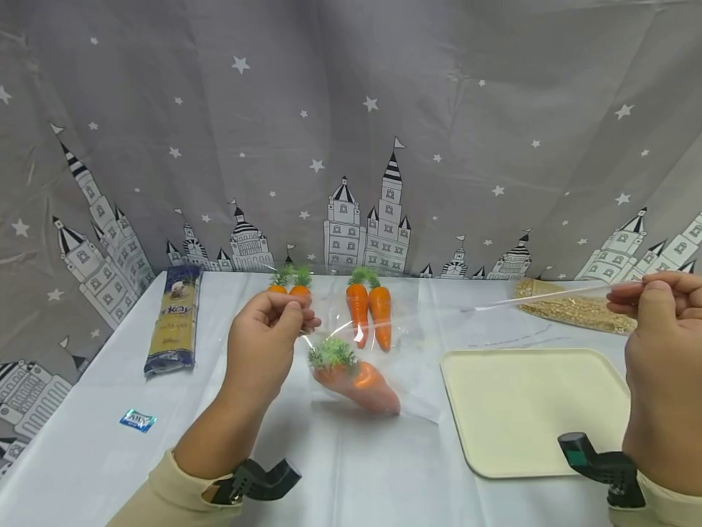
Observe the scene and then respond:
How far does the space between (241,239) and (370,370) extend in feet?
1.429

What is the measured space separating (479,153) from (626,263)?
45.3 centimetres

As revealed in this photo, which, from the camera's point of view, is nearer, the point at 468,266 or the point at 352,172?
the point at 352,172

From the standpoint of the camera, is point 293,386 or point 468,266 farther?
point 468,266

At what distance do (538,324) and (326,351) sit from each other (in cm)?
48.1

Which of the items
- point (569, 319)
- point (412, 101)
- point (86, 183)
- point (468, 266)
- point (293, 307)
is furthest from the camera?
point (468, 266)

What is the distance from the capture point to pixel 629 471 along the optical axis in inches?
12.41

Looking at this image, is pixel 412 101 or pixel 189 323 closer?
pixel 412 101

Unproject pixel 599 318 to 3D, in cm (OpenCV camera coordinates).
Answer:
(47.2, 11.6, 65.8)

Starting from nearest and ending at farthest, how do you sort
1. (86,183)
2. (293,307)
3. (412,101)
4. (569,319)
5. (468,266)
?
(293,307) → (412,101) → (86,183) → (569,319) → (468,266)

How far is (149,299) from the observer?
702 millimetres

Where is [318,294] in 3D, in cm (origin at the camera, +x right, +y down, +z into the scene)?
(-6.7, 7.0, 72.5)

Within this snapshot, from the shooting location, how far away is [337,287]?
2.394ft

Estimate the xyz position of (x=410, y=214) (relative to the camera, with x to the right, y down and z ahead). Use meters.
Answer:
(0.115, -0.104, 0.671)

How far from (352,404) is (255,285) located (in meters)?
0.354

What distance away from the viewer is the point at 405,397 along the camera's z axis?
0.557 metres

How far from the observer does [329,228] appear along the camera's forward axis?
2.504 ft

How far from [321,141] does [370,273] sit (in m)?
0.309

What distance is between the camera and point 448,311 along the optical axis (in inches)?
27.65

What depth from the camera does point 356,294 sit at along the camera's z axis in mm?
698

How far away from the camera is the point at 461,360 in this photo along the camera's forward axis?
615mm

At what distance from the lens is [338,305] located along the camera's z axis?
2.279 ft

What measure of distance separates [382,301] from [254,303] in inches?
14.10
